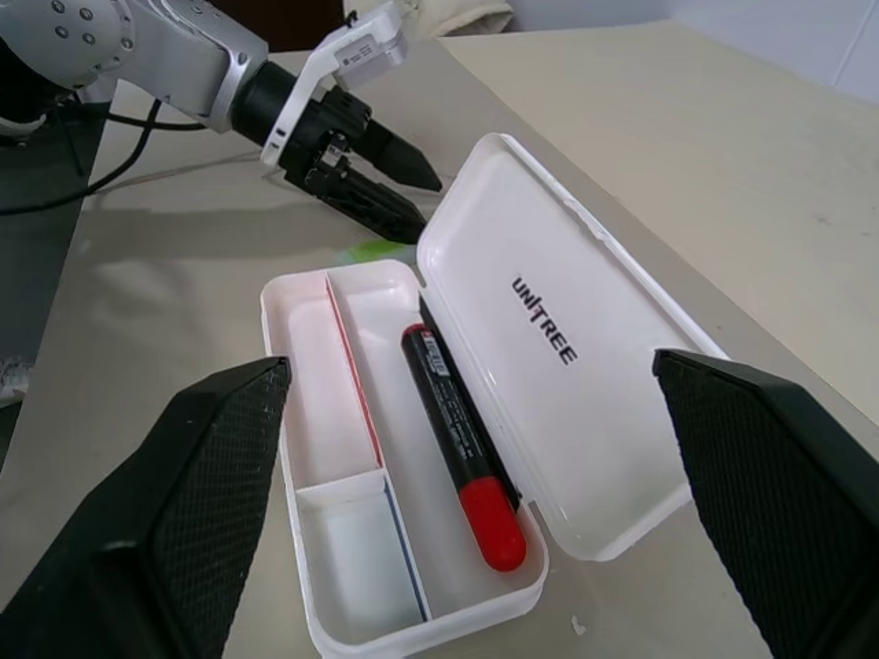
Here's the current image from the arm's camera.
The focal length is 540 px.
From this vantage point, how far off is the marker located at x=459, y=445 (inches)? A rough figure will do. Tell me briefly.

The estimated depth of the marker located at x=459, y=445 from the camera is 9in.

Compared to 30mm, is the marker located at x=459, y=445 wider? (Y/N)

N

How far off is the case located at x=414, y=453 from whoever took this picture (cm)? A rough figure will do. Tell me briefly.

Along the camera's viewing axis, the case located at x=414, y=453 is 23cm out.

